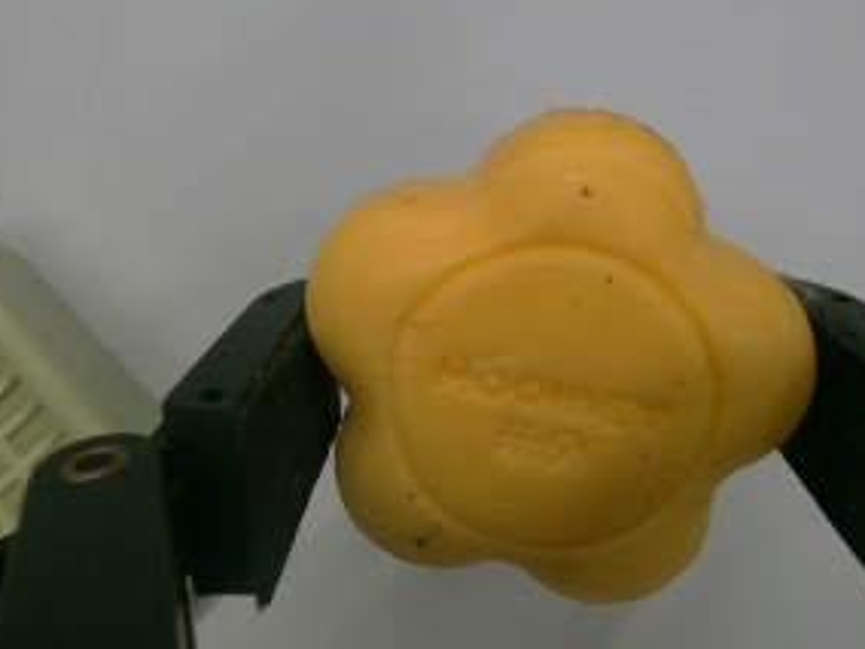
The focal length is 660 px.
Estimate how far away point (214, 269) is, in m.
0.18
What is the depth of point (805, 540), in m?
0.15
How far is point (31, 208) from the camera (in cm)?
18.9
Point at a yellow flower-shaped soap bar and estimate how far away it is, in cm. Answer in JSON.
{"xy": [564, 345], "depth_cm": 6.9}
